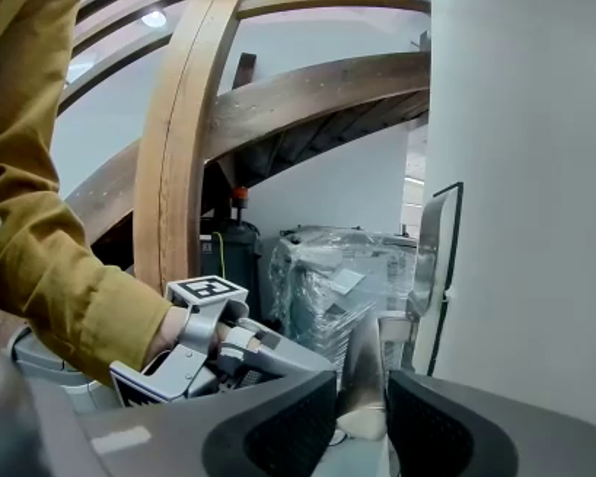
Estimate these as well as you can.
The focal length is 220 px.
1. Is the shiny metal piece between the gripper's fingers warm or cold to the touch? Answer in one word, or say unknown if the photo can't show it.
Unknown
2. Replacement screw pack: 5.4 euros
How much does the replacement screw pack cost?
The replacement screw pack costs 5.4 euros.
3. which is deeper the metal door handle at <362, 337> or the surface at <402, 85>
The surface at <402, 85>.
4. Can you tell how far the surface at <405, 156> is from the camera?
220.4 centimeters.
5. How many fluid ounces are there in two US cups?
There are 16 US fluid ounces in two US cups.
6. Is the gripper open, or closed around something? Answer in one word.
Closed
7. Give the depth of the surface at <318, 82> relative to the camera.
75.1 centimeters.
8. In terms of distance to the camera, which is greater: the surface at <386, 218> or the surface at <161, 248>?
The surface at <386, 218>.
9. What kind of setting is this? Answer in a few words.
Indoors, with wooden beams
